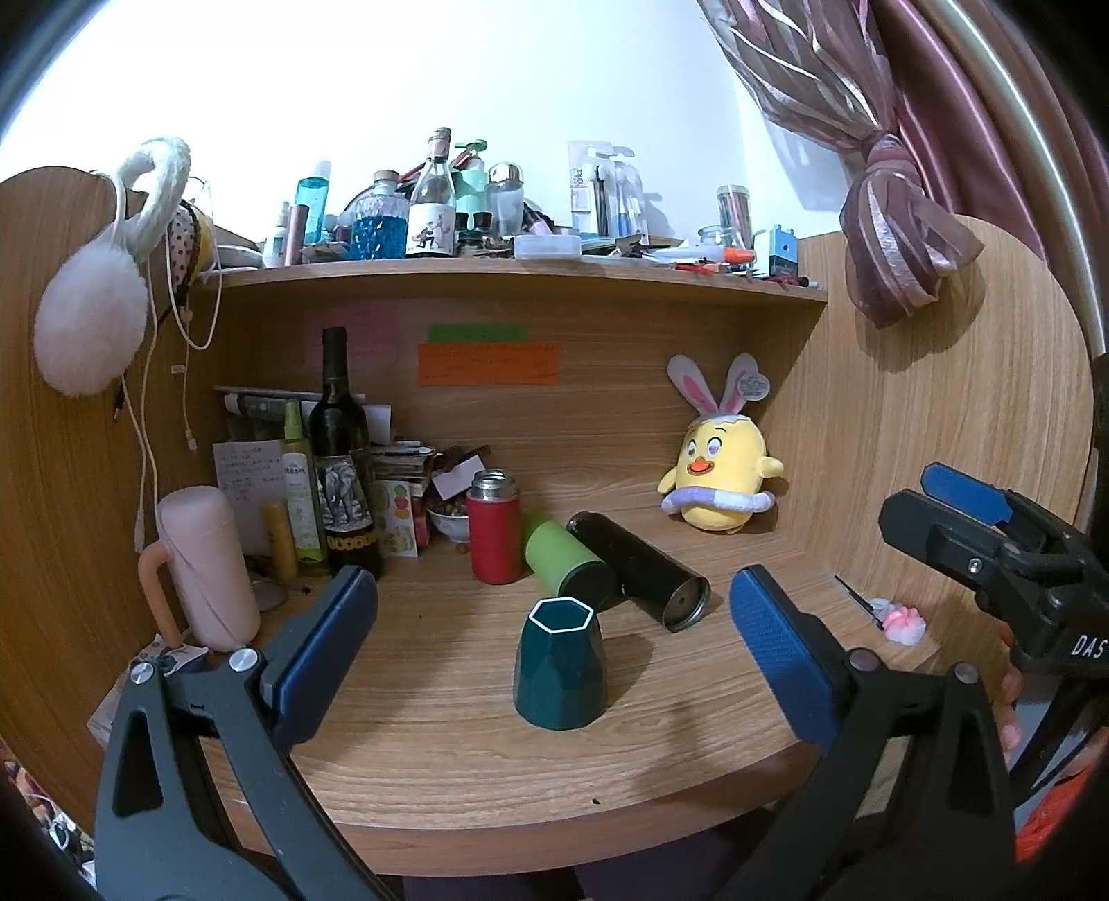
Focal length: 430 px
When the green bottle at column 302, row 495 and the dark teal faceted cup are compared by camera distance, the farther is the green bottle.
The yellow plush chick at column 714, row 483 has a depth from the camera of 56.5 centimeters.
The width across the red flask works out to 5.7 centimeters.
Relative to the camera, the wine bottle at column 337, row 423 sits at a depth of 40.5 centimeters.
